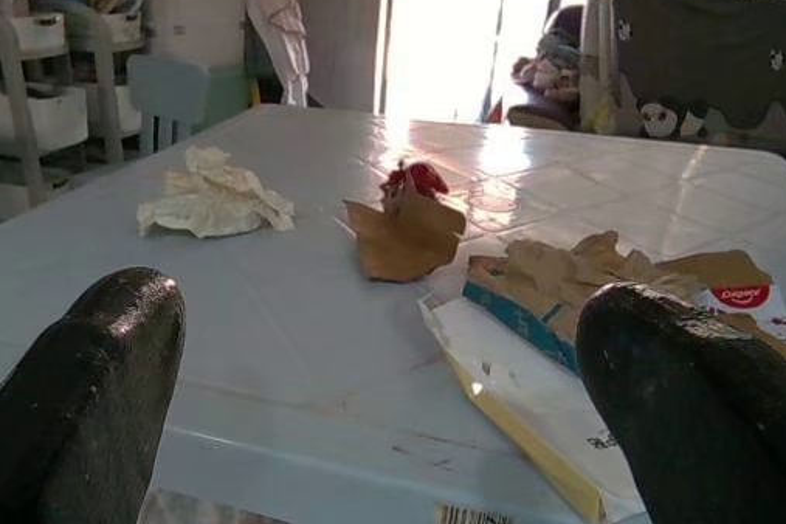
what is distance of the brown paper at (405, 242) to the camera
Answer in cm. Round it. 48 cm
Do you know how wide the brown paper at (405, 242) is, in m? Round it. 0.08 m
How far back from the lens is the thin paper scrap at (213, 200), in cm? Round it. 51 cm
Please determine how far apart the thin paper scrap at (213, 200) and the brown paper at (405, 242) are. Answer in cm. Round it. 16 cm
